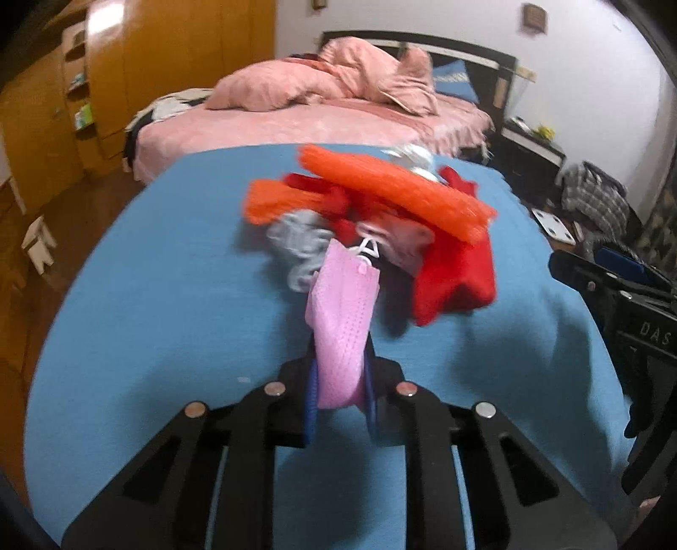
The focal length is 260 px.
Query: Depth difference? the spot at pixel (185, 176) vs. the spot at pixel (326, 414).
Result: 7.6 inches
